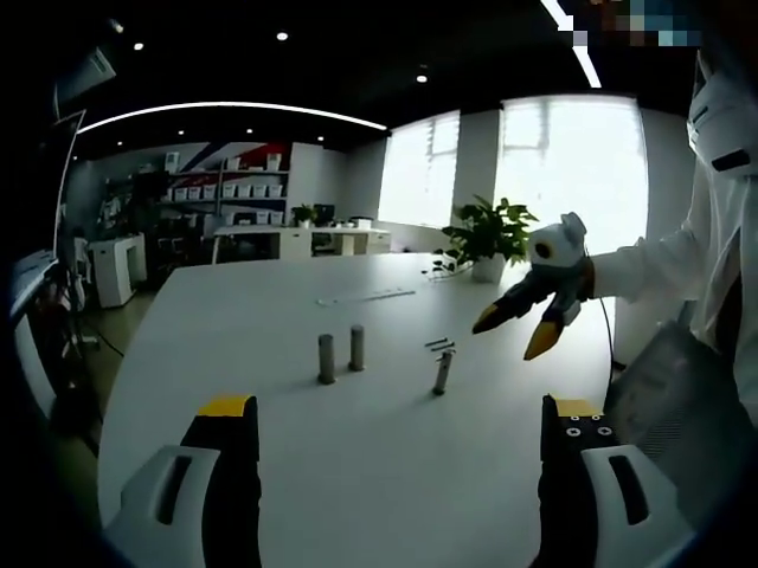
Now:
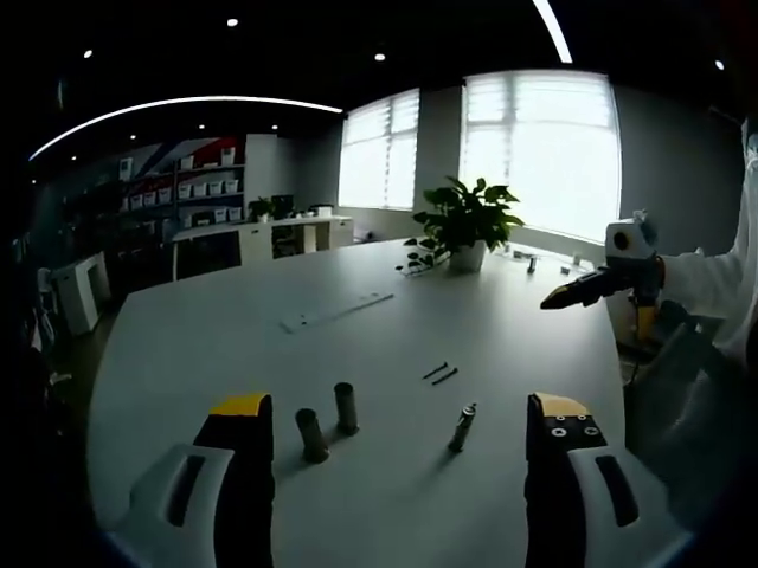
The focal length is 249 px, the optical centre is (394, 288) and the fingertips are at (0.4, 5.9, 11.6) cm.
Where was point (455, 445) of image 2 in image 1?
[438, 388]
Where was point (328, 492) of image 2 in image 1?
[329, 404]
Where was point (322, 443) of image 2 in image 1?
[334, 368]
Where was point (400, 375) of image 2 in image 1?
[407, 343]
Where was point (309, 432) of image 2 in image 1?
[326, 353]
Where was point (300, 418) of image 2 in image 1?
[321, 341]
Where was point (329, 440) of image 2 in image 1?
[339, 372]
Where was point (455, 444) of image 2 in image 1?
[438, 387]
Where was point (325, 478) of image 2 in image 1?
[328, 397]
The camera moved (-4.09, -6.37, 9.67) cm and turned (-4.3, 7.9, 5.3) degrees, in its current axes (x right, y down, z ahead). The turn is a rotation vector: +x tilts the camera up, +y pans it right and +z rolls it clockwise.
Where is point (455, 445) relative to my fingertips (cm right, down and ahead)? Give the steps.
Match in image 1: (438, 388)
Lens distortion: too large to triangulate
Depth by eye ~ 22.4 cm
Right of the camera ~ 6.5 cm
Down from the camera ~ 16.9 cm
From the fingertips = (right, down, depth) - fingertips = (6.5, 16.9, 22.4) - (0.4, 5.9, 11.6) = (6.1, 11.0, 10.8) cm
Is that point where the fingertips would close? no
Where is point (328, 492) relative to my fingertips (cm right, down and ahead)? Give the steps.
Match in image 1: (329, 404)
Lens distortion: too large to triangulate
Depth by eye ~ 16.8 cm
Right of the camera ~ -6.2 cm
Down from the camera ~ 19.1 cm
From the fingertips = (right, down, depth) - fingertips = (-6.2, 19.1, 16.8) - (0.4, 5.9, 11.6) = (-6.6, 13.2, 5.2) cm
Is that point where the fingertips would close? no
